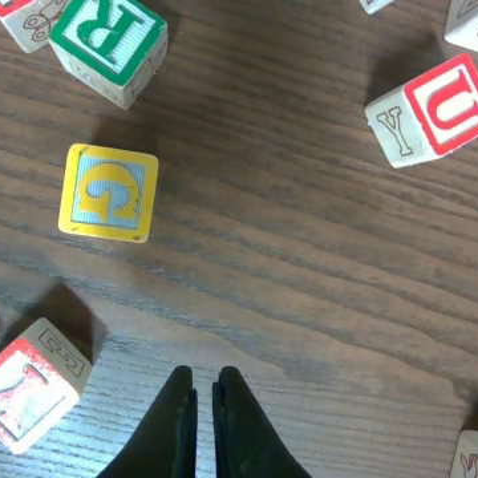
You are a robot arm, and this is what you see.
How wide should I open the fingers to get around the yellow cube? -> Maybe 3.0 cm.
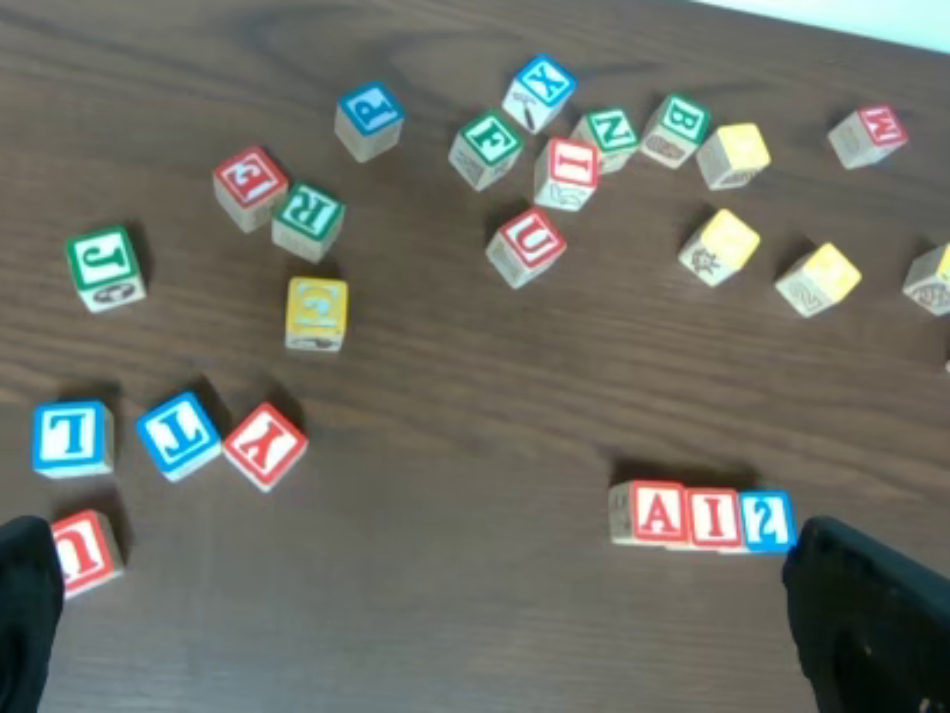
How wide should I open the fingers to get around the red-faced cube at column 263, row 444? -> Maybe 3.0 cm.
